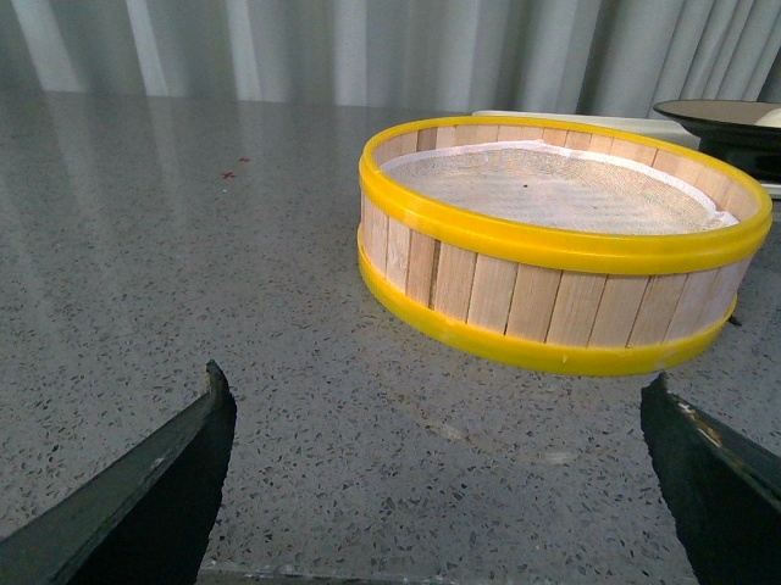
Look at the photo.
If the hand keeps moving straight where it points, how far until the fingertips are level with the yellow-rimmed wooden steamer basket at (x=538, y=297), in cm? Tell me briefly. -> Looks like 9.7 centimeters.
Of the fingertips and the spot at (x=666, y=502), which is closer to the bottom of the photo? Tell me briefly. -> The spot at (x=666, y=502) is closer to the bottom edge than the fingertips.
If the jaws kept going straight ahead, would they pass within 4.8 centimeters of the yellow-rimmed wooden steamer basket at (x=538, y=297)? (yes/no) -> No
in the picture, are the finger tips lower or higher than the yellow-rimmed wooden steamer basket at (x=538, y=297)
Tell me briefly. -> In the picture, the finger tips appear lower than the yellow-rimmed wooden steamer basket at (x=538, y=297).
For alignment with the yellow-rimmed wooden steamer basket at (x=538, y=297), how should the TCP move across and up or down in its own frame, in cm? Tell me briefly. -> It's 5.2 centimeters to the right and 3.0 centimeters down.
